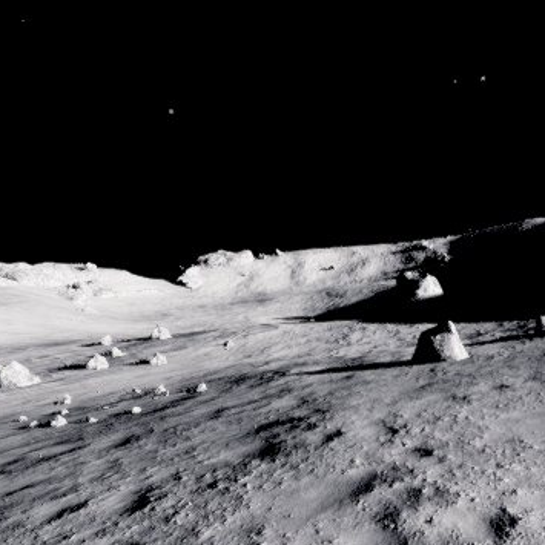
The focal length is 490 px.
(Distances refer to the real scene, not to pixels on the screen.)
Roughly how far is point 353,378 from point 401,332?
65.0 feet

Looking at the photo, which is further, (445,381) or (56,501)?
(445,381)

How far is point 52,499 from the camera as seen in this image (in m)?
8.10

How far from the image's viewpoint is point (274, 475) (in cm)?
740

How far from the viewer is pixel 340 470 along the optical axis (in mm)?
7094

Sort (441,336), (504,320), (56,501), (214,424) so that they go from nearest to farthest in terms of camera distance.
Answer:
1. (56,501)
2. (214,424)
3. (441,336)
4. (504,320)

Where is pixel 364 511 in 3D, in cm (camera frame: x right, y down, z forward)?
(112, 282, 571)

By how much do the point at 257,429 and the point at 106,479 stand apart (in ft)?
9.53

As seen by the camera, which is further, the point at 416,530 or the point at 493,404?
the point at 493,404

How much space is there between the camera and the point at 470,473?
6.22 meters

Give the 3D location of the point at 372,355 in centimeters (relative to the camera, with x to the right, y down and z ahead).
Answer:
(465, 384, 2191)

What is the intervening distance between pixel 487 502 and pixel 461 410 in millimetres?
3806

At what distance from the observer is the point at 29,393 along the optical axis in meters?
23.6

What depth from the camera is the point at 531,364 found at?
39.4ft

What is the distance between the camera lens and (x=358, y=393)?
12.2 m

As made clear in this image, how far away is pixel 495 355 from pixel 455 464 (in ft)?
31.0

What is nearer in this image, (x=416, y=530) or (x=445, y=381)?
(x=416, y=530)

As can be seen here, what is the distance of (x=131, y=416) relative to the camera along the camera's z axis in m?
14.4

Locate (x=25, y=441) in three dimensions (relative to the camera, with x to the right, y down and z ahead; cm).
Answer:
(-584, 415, 1324)

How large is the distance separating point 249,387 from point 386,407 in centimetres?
705

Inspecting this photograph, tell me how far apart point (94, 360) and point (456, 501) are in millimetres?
27706

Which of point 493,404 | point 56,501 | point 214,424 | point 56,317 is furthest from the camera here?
point 56,317

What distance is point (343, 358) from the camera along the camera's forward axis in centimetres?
2211
